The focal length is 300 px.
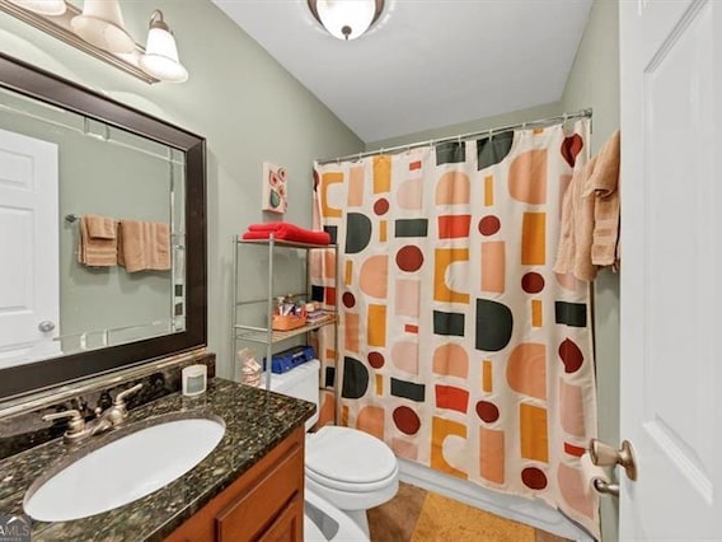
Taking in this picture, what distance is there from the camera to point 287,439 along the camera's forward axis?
87 cm

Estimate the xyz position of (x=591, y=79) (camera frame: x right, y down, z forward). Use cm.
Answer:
(100, -83, 132)

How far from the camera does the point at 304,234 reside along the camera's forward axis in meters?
1.50

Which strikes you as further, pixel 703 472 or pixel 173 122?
pixel 173 122

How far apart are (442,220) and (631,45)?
1.09 metres

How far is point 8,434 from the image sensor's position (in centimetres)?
72

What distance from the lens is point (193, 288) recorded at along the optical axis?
4.03 ft

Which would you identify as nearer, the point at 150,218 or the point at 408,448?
the point at 150,218

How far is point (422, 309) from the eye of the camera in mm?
1731

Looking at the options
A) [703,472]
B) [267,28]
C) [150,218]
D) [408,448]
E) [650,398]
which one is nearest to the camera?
[703,472]

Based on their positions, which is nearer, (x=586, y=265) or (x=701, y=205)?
(x=701, y=205)

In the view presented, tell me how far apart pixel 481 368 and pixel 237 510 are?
128 cm

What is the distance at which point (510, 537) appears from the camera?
1.46 meters

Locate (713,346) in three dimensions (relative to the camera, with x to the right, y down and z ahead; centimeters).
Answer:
(41, 9, 36)

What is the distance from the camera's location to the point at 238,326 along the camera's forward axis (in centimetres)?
144

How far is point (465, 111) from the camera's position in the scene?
7.00 feet

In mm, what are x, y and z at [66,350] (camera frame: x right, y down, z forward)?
(-851, 229, 862)

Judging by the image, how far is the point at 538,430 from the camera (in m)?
1.49

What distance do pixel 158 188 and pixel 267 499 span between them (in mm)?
1090

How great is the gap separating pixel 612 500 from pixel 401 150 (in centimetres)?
194

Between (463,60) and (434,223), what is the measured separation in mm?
869

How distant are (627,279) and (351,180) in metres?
1.55

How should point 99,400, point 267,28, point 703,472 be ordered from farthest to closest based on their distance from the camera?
point 267,28, point 99,400, point 703,472
